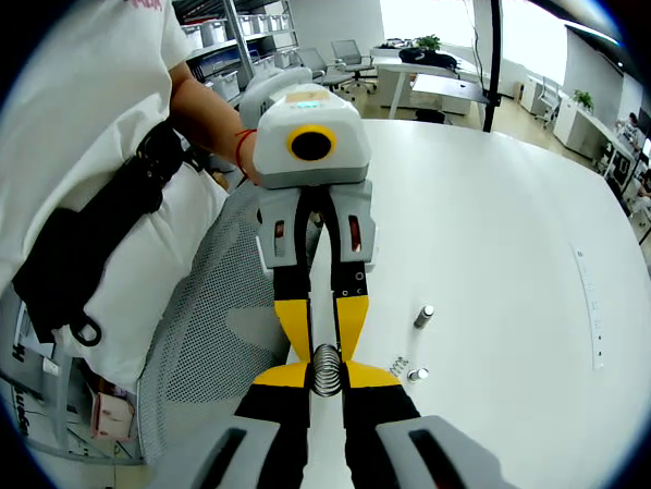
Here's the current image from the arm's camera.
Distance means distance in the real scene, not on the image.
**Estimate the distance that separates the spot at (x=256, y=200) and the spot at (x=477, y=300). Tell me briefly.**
36.7 centimetres or so.

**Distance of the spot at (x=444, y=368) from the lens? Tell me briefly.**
Roughly 24.3 centimetres.

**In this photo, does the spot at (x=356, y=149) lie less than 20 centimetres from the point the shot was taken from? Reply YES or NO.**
YES

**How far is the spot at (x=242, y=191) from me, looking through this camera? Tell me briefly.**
Depth: 31.1 centimetres.

